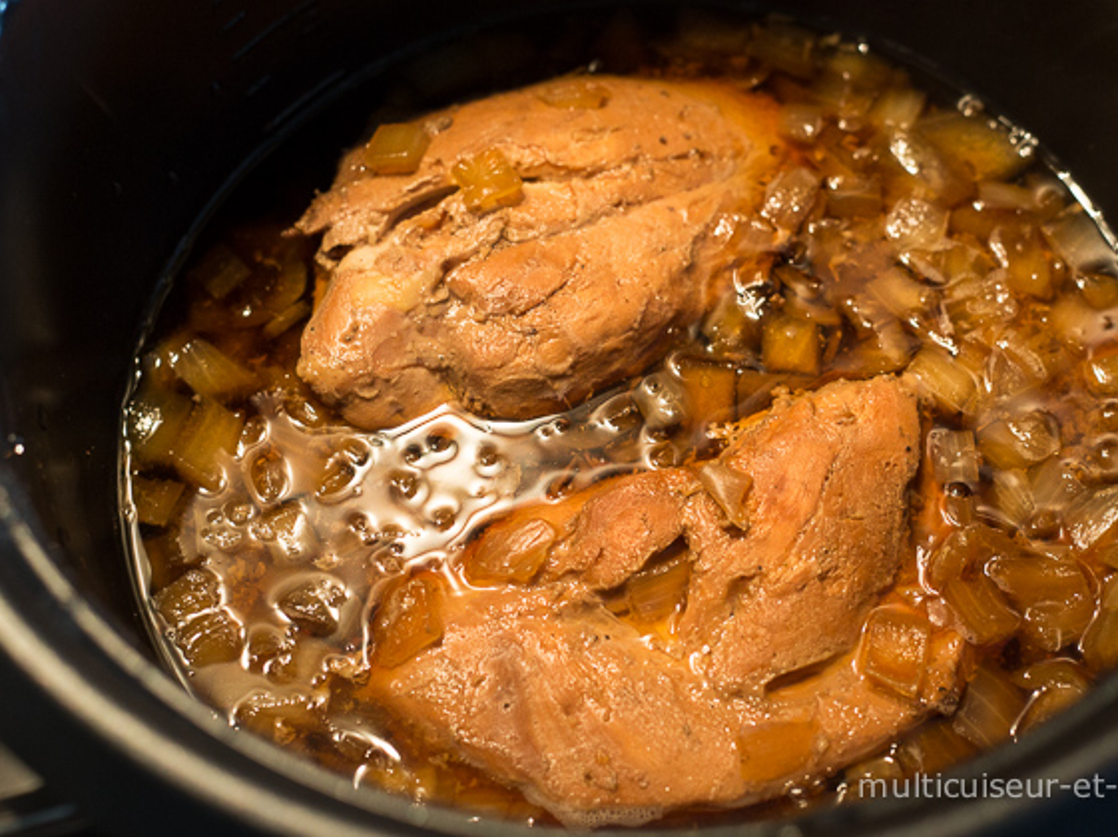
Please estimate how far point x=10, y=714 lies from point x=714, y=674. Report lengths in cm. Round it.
13 centimeters
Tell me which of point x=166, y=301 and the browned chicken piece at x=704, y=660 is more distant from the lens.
point x=166, y=301
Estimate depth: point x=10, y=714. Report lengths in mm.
201 millimeters
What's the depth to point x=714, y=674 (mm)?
262 millimeters
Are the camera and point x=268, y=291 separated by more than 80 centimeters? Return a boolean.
false
